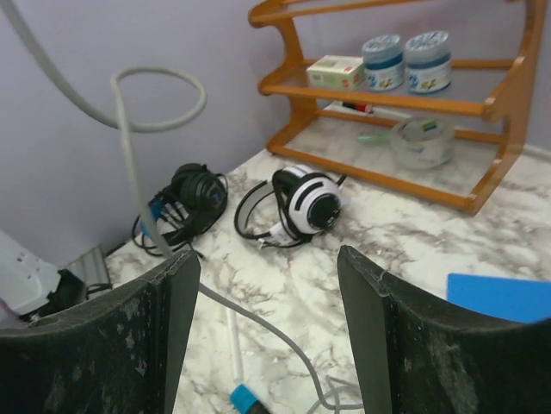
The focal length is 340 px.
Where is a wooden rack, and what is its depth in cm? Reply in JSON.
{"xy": [508, 103], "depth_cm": 45.7}
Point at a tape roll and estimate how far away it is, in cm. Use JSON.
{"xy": [422, 141], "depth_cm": 58.9}
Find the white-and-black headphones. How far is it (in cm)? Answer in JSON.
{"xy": [308, 197], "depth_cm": 53.8}
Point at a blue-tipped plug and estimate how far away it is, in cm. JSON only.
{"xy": [244, 400], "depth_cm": 41.6}
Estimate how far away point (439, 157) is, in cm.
59.2
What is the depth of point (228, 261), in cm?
62.8
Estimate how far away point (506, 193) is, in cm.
52.5
